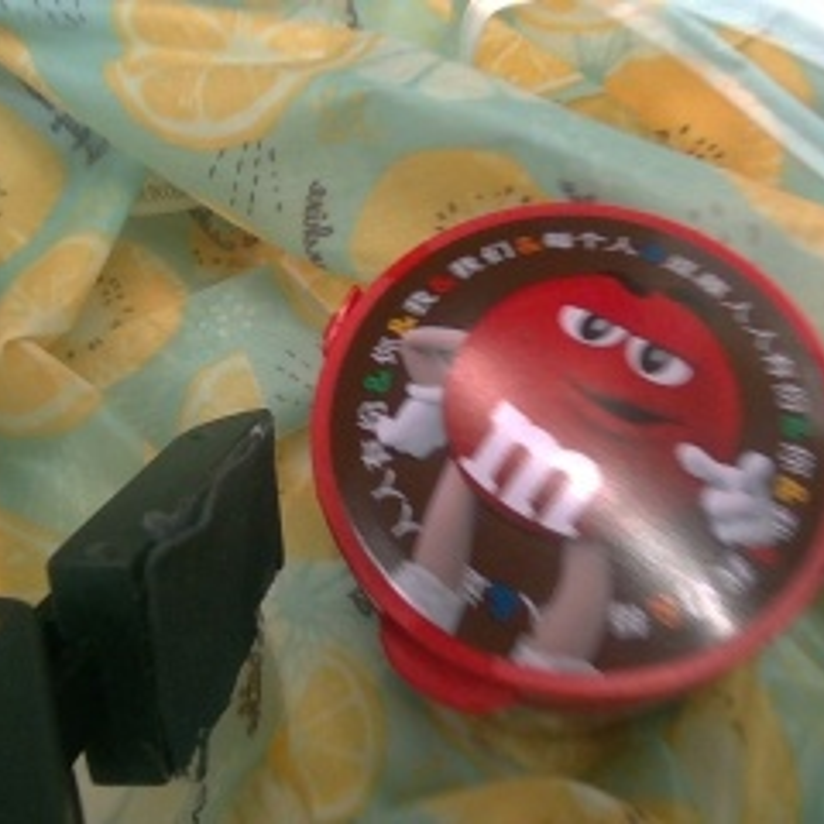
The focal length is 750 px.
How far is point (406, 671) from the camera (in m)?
0.080
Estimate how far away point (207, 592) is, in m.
0.069
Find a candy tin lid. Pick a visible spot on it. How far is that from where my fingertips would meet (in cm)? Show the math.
Where the fingertips would meet: at (545, 454), depth ≈ 11.2 cm
Candy tin lid: at (581, 427), depth ≈ 8.4 cm
Ahead = object depth - fingertip depth = 8.4 - 11.2 = -2.8 cm
Right of the fingertips ≈ 0.2 cm
Down from the fingertips ≈ -0.5 cm
Distance = sqrt(ahead^2 + right^2 + down^2) = sqrt((-2.8)^2 + 0.2^2 + (-0.5)^2) = 2.9 cm
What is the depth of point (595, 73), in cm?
15.2
